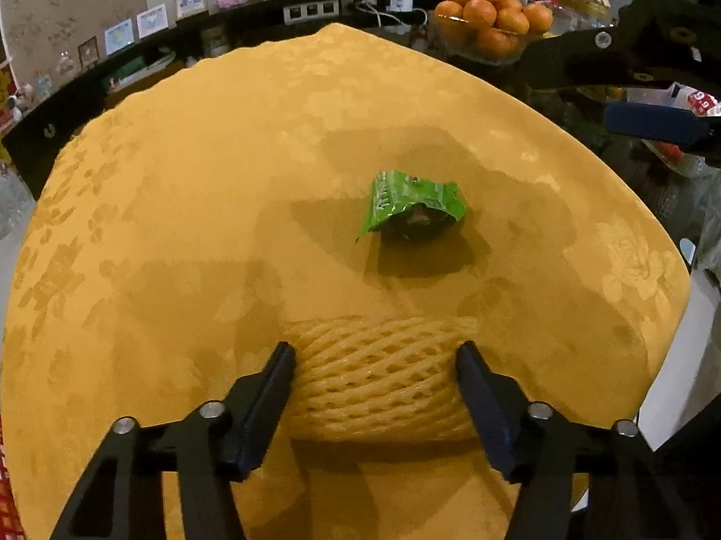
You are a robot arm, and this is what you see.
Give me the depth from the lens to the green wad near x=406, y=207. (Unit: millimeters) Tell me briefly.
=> The depth is 142 mm.
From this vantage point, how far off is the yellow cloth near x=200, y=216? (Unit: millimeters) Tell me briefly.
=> 176 mm from the camera.
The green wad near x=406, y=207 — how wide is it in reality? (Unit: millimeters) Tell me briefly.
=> About 50 mm, judging by the image.
